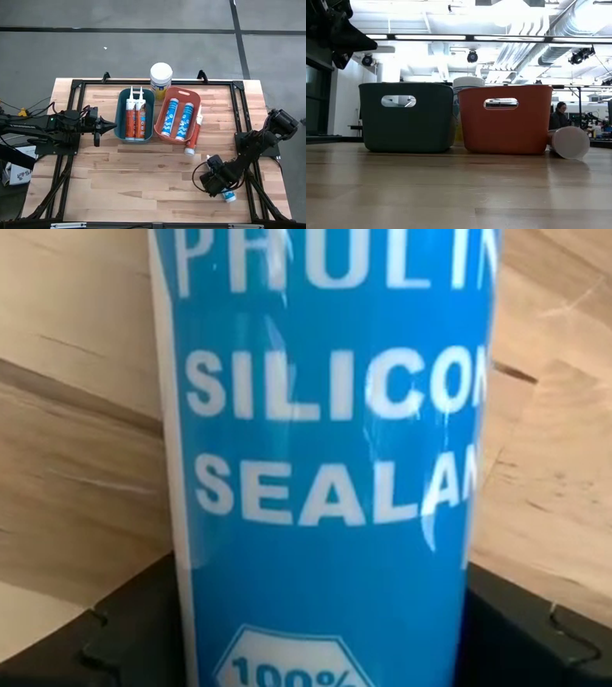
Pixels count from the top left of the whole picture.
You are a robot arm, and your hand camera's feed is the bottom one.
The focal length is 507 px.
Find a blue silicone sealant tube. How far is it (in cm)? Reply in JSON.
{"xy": [327, 460], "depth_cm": 5.8}
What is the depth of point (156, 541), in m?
0.105
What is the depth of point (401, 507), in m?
0.061
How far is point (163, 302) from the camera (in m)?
0.061
